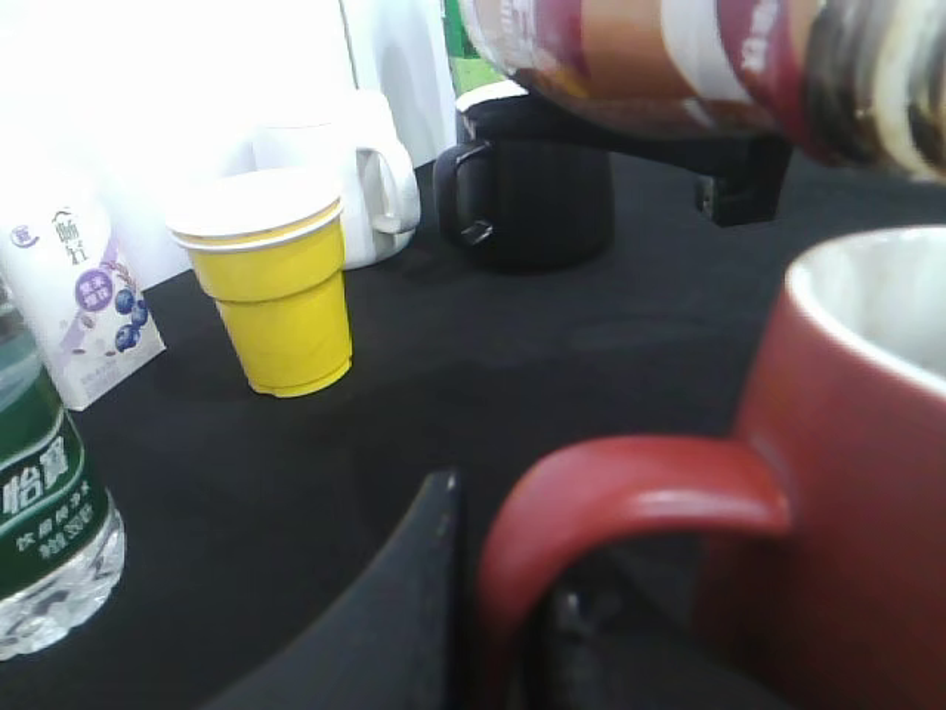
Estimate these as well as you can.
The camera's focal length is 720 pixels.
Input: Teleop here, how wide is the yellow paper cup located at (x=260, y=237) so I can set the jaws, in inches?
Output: 2.2
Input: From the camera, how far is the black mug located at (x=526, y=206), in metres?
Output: 0.385
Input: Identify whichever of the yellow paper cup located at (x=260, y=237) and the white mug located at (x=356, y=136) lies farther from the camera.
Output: white mug
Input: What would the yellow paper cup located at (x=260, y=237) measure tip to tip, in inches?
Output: 3.9
